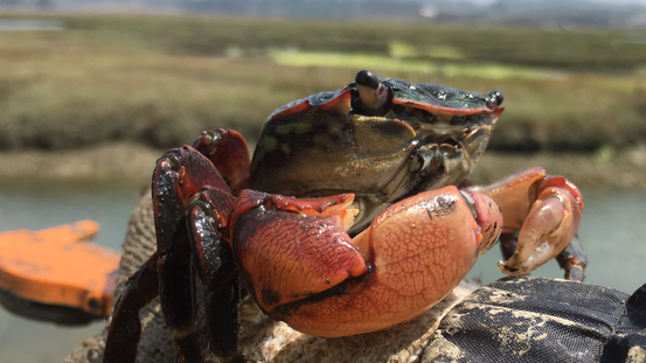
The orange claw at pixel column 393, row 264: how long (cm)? About 3.1 centimetres.
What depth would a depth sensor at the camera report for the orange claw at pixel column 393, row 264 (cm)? About 9.9 centimetres.
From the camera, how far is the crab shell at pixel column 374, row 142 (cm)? About 12.4 centimetres.
